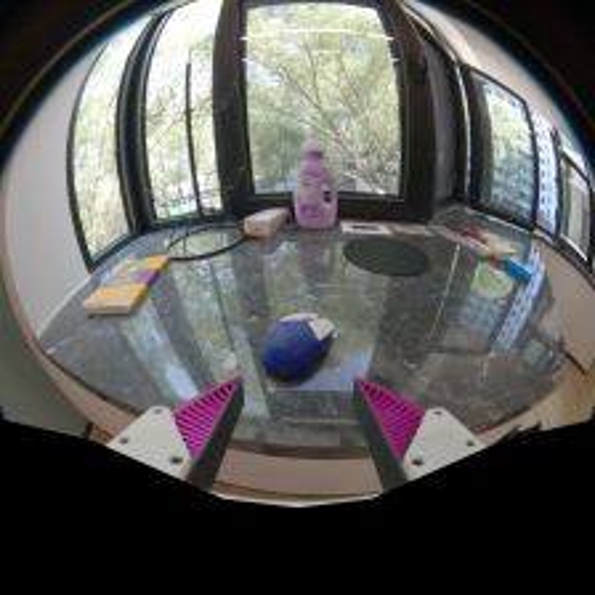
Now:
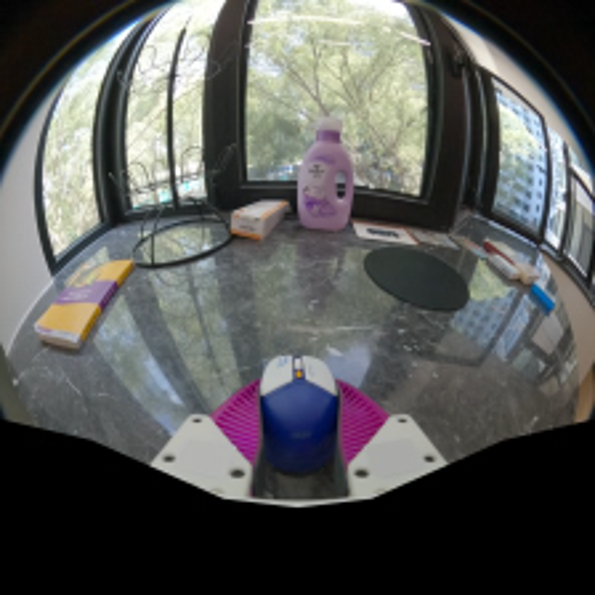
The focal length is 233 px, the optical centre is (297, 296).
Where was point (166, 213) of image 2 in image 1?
[188, 223]
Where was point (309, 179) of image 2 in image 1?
[301, 190]
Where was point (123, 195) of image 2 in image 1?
[149, 206]
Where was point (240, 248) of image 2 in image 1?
[251, 245]
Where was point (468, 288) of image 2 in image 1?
[431, 261]
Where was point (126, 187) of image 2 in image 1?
[151, 198]
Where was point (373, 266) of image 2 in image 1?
[349, 251]
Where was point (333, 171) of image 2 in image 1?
[319, 182]
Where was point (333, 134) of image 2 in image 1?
[317, 153]
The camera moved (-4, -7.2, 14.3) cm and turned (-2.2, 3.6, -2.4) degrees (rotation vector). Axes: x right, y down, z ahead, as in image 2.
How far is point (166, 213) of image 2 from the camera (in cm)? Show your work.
Match in image 1: (188, 223)
Lens distortion: too large to triangulate
Depth by eye ≈ 65.4 cm
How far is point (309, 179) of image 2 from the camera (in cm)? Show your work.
Match in image 1: (301, 190)
Lens distortion: too large to triangulate
Depth by eye ≈ 46.6 cm
